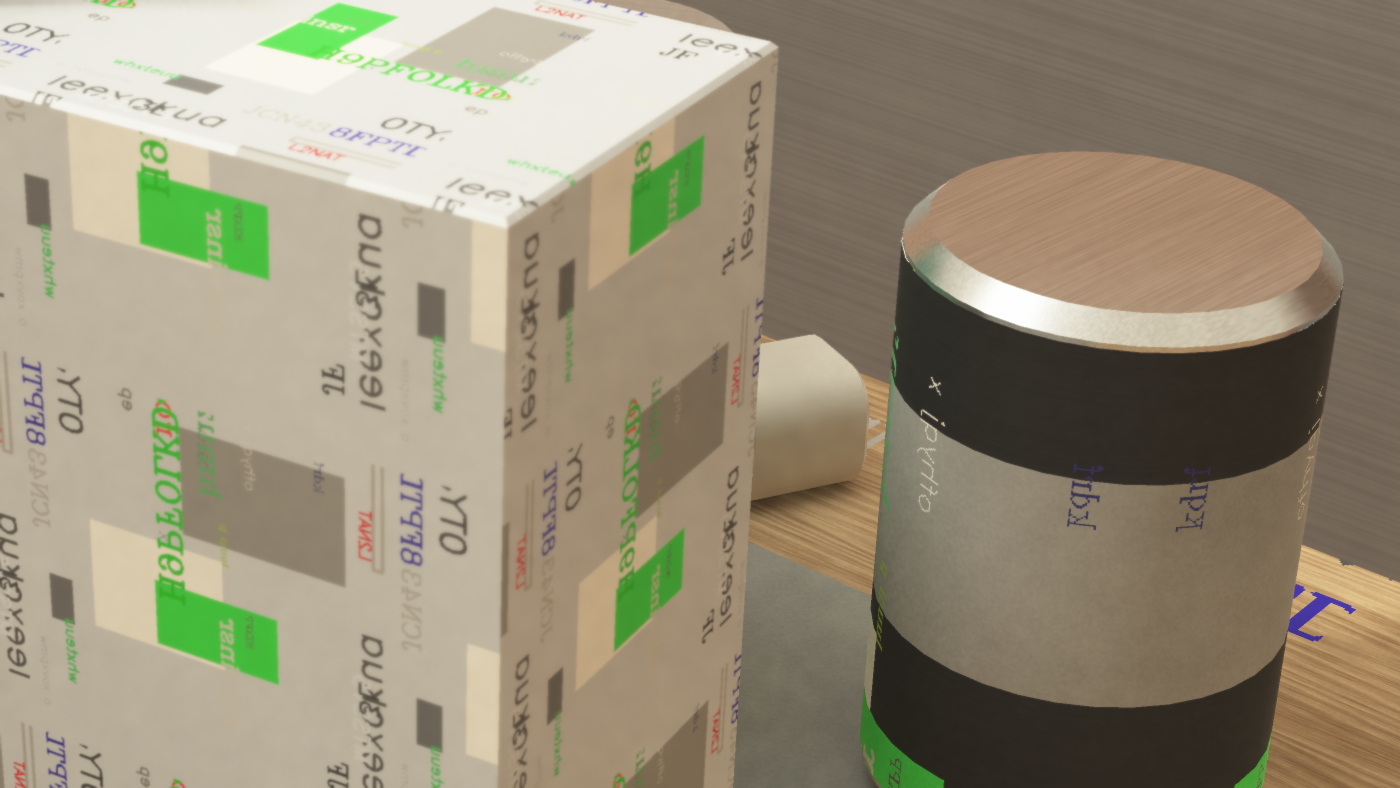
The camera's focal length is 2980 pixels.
the can at <1094, 476> observed depth = 48 cm
larger camera distance pixel <1015, 769> or pixel <495, 11> = Pixel <1015, 769>
direct distance pixel <1335, 368>–the can at <1094, 476> = 38 cm
measured depth of pixel <1227, 447> = 48 cm
pixel <538, 358> depth from viewpoint = 34 cm
distance from pixel <1195, 364> to pixel <1015, 769> = 8 cm
pixel <1227, 447> to pixel <538, 358> straight line = 17 cm
pixel <1195, 364> camera distance = 47 cm
